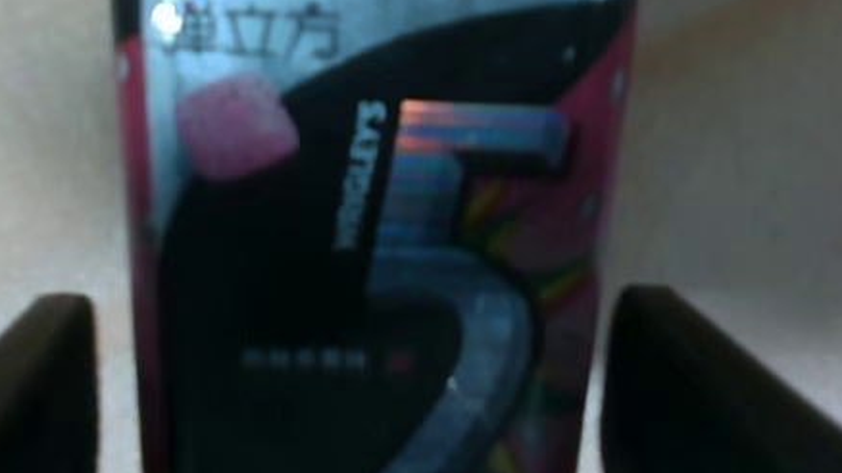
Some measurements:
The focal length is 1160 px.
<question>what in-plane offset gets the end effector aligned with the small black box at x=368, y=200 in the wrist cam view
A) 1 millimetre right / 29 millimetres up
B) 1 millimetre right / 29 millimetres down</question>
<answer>A</answer>
